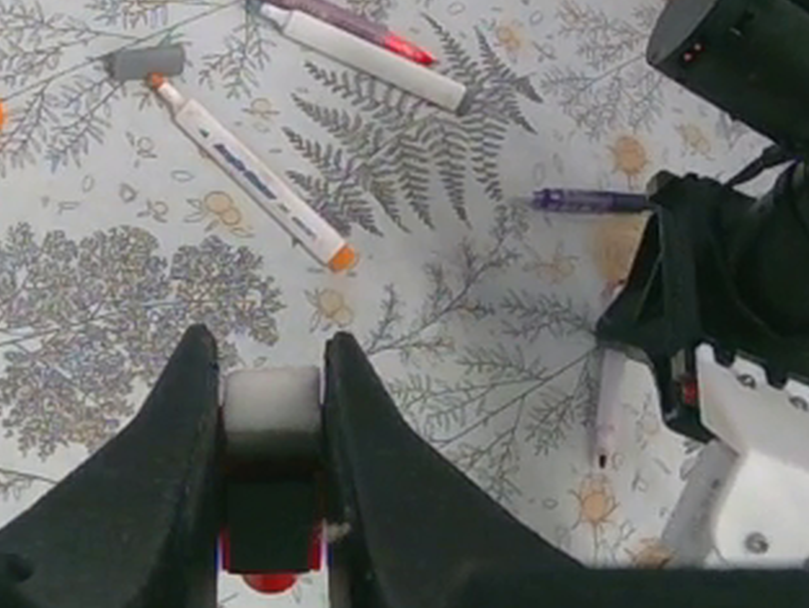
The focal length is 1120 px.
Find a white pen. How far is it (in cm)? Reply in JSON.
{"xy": [226, 151], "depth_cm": 45.2}
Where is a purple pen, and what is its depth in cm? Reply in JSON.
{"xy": [554, 197], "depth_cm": 50.1}
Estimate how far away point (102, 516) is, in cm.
8.5
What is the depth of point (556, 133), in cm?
52.6
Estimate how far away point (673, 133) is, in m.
0.55
